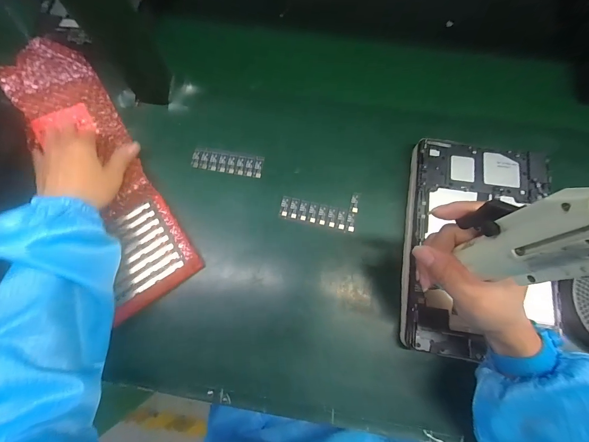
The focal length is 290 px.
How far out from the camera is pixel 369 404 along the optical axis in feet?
1.013

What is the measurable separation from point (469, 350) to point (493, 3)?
572mm

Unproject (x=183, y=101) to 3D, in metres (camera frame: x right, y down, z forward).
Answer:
(-0.154, -0.166, 0.408)

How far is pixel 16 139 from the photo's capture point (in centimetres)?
36.4

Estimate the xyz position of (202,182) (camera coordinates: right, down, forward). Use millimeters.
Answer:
(-119, -50, 382)

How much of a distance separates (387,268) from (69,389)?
1.066 ft

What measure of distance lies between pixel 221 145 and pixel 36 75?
0.939ft

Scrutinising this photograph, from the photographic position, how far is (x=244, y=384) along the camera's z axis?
319 mm

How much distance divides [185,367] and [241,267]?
4.88 inches

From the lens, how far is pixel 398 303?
33.7cm

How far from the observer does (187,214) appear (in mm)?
370

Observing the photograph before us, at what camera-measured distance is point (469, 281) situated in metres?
0.213

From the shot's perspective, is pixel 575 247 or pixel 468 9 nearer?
pixel 575 247

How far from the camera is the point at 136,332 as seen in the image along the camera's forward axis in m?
0.332

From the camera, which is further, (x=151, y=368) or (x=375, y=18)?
(x=375, y=18)

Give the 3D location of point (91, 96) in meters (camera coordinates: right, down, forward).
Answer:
(-0.281, -0.172, 0.408)

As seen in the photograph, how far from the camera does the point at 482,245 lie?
202mm

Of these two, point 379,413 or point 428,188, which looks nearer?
point 379,413

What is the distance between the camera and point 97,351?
32.2 cm

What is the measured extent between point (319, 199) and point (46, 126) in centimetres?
37.0

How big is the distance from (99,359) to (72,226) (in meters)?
0.153

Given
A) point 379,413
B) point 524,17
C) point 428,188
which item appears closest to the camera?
point 379,413

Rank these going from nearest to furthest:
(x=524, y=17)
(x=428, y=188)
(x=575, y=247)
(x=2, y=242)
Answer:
(x=575, y=247)
(x=2, y=242)
(x=428, y=188)
(x=524, y=17)
